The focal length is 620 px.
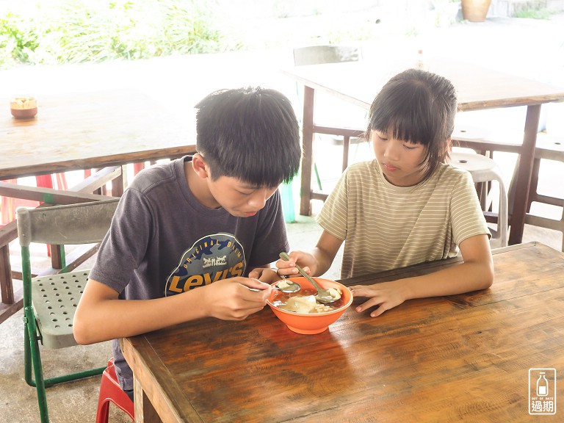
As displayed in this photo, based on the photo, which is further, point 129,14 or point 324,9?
point 324,9

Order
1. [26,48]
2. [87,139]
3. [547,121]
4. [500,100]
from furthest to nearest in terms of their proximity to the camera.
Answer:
[26,48] → [547,121] → [500,100] → [87,139]

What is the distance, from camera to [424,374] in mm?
1192

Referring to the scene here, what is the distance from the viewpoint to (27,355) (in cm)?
235

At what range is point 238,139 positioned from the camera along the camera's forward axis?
1308 millimetres

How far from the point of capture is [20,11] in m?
8.13

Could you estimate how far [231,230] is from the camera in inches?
61.6

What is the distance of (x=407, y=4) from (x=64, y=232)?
9833mm

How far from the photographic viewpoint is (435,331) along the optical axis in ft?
4.42

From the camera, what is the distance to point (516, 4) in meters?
11.2

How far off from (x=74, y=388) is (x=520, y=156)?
2.70 m

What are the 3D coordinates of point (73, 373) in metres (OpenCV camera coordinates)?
(-0.82, 0.64, 2.47)

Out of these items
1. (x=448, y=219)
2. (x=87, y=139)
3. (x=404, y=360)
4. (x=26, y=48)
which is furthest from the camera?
(x=26, y=48)

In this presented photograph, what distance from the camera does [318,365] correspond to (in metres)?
1.21

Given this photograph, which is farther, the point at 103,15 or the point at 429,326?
the point at 103,15

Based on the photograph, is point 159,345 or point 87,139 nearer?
point 159,345

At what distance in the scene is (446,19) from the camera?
35.0ft

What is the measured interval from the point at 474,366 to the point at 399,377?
163 mm

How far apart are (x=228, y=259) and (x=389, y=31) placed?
916 cm

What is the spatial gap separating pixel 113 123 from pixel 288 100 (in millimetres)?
1657

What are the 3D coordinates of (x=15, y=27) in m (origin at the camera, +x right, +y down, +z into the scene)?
(-3.40, -2.35, 7.95)

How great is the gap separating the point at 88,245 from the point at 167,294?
2.08 meters

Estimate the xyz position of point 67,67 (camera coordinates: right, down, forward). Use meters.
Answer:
(-2.67, -1.79, 7.74)
